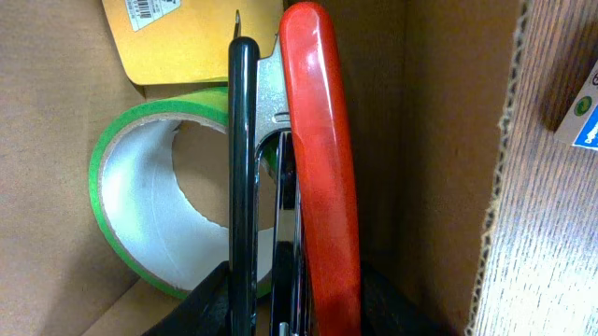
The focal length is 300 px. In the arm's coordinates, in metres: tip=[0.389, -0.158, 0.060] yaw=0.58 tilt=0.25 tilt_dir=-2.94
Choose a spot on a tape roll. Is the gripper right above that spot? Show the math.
Tape roll: at (166, 241)
Going straight down, the gripper lands at: (296, 275)
Gap right in the image ≈ -0.071 m
Gap up in the image ≈ -0.018 m, ignoring height (the point only appears above the landing spot because of the viewpoint)
Image right, in the arm's axes = (cos(yaw), sin(yaw)) = (cos(0.58), sin(0.58)) = (0.836, 0.548)
Image up, in the arm's axes = (-sin(yaw), cos(yaw)) = (-0.548, 0.836)
Move = gap right × image right + gap up × image up = -0.071 × (0.836, 0.548) + (-0.018) × (-0.548, 0.836) = (-0.049, -0.054) m
New position = tip + move = (0.389, -0.158) + (-0.049, -0.054) = (0.340, -0.212) m
Length of the move = √((-0.049)² + (-0.054)²) = 0.073 m
Lined up (within 0.02 m)? 0.073 ≥ 0.02, so no
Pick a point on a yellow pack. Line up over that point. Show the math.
Yellow pack: at (171, 33)
Going straight down, the gripper lands at: (296, 275)
Gap right in the image ≈ -0.068 m
Gap up in the image ≈ 0.073 m
Image right, in the arm's axes = (cos(yaw), sin(yaw)) = (cos(0.58), sin(0.58)) = (0.836, 0.548)
Image up, in the arm's axes = (-sin(yaw), cos(yaw)) = (-0.548, 0.836)
Move = gap right × image right + gap up × image up = -0.068 × (0.836, 0.548) + 0.073 × (-0.548, 0.836) = (-0.097, 0.024) m
New position = tip + move = (0.389, -0.158) + (-0.097, 0.024) = (0.292, -0.134) m
Length of the move = √((-0.097)² + 0.024²) = 0.100 m
Lined up before moving (within 0.02 m)? 0.100 ≥ 0.02, so no
